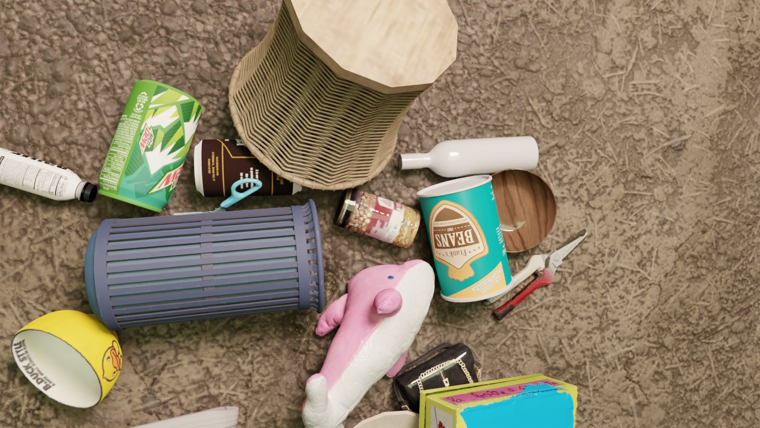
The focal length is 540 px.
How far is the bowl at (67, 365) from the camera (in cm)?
62.9
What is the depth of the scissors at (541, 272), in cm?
80.5
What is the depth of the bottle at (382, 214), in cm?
73.2
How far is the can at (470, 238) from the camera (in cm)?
72.5
